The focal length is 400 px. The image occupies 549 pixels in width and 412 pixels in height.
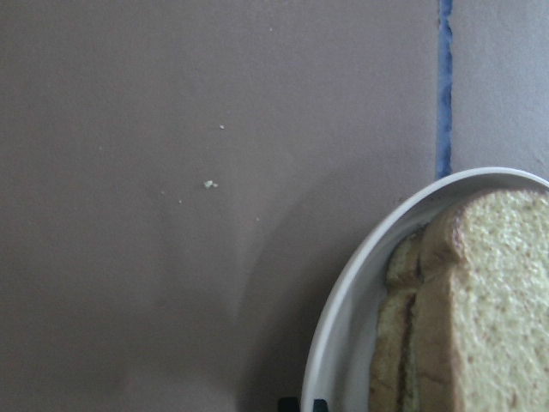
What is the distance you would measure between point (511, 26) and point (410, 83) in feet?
0.302

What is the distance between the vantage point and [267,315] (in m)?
0.171

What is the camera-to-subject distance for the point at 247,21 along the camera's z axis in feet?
0.572

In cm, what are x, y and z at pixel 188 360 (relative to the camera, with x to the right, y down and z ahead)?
(-3.4, 6.0, 15.7)

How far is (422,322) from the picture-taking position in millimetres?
151

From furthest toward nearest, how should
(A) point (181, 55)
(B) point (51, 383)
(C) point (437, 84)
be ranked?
(C) point (437, 84) > (A) point (181, 55) > (B) point (51, 383)

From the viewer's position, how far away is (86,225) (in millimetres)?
146

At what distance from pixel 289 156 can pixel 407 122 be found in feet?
0.232

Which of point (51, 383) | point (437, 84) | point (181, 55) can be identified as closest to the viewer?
point (51, 383)

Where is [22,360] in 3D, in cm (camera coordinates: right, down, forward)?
(-8.7, 5.2, 13.6)

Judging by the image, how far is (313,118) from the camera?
0.184 m

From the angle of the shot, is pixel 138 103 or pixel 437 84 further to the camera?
pixel 437 84

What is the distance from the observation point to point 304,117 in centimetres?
18.3

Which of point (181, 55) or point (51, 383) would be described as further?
point (181, 55)

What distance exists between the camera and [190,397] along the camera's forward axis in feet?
0.514

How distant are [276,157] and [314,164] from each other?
19mm

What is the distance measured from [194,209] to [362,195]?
8.1 centimetres

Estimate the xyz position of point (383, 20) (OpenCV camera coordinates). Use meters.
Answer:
(0.055, -0.096, 0.203)

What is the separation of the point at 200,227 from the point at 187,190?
0.016 meters

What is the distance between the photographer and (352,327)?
0.175m

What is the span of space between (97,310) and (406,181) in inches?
5.99

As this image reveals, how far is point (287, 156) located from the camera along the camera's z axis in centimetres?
17.8

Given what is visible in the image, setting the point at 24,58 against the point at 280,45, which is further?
the point at 280,45
